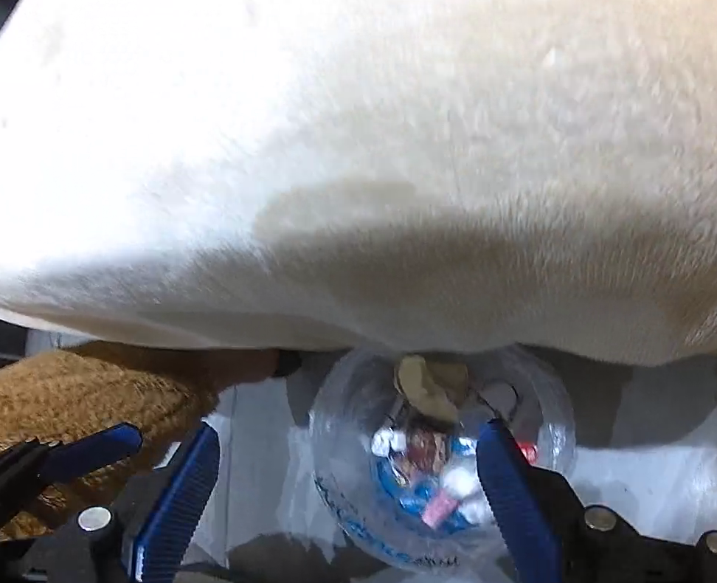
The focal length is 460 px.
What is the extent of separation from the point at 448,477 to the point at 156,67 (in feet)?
1.606

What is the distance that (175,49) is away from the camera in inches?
5.37

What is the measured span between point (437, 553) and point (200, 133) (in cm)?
41.0

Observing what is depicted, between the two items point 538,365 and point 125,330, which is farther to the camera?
point 538,365

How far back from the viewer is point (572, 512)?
0.253 ft

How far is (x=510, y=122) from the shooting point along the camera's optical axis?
0.089m

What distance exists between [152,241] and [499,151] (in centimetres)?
11.8

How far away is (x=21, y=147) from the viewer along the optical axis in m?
0.198

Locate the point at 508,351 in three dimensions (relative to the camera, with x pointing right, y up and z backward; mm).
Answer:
(131, -51, -376)

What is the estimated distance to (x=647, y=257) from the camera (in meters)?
0.097

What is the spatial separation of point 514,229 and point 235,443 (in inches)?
26.63

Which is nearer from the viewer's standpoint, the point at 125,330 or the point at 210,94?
the point at 210,94

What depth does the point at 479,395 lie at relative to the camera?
1.502ft

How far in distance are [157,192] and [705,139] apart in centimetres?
15.8

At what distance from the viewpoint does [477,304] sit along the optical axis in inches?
5.75

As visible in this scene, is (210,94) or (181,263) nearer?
(210,94)

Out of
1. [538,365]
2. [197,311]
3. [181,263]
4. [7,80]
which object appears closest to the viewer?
[181,263]

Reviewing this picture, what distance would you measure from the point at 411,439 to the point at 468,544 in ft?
0.517

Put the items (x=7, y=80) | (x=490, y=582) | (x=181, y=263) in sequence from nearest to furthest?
(x=181, y=263), (x=7, y=80), (x=490, y=582)

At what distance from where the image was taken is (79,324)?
0.874ft

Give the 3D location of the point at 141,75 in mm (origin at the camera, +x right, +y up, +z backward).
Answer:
(-82, 85, -146)

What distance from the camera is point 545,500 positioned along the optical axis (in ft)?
0.268

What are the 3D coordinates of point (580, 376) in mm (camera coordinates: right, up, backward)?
(253, -94, -465)
